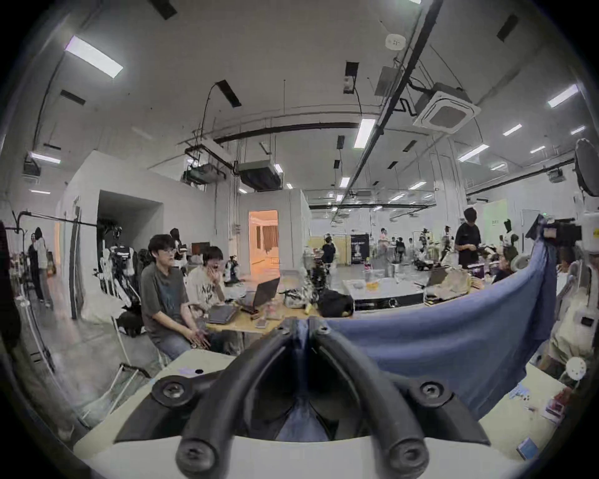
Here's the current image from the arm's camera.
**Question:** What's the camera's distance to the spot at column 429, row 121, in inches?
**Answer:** Roughly 83.5 inches.

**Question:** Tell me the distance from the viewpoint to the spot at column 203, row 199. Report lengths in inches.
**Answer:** It's roughly 211.4 inches from the lens.

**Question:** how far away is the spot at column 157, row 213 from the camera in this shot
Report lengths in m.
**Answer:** Roughly 3.698 meters.

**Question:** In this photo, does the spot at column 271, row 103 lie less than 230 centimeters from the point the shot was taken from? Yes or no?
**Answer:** No

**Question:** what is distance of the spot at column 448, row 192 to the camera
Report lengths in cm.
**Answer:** Depth: 473.5 centimeters.

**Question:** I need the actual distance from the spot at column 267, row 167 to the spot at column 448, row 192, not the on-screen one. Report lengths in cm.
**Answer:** Around 623.6 centimeters, point to point.

